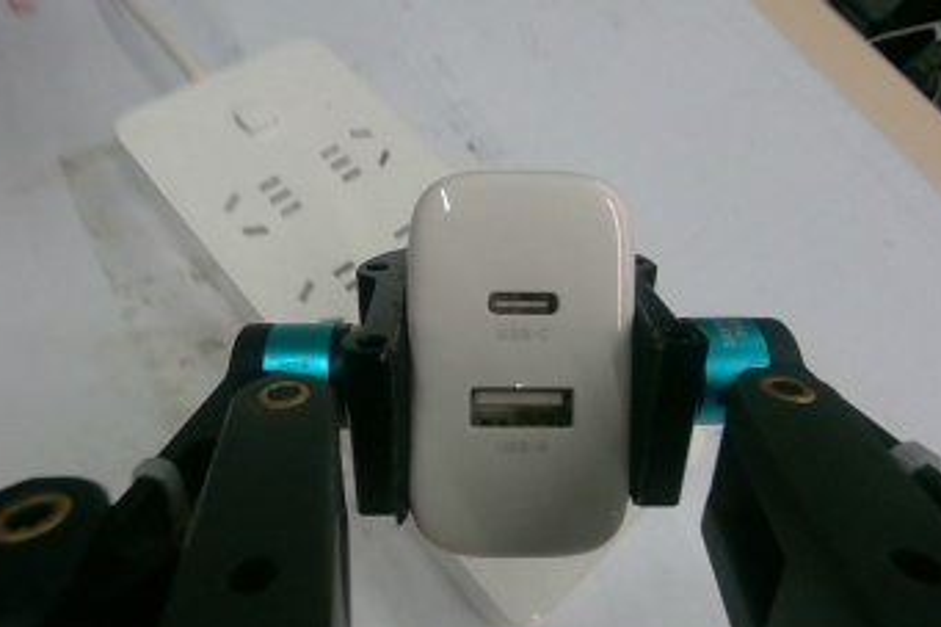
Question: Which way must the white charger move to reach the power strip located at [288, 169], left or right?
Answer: Left.

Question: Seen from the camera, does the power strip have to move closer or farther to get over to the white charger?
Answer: Closer.

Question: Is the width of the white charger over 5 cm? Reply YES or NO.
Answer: NO.

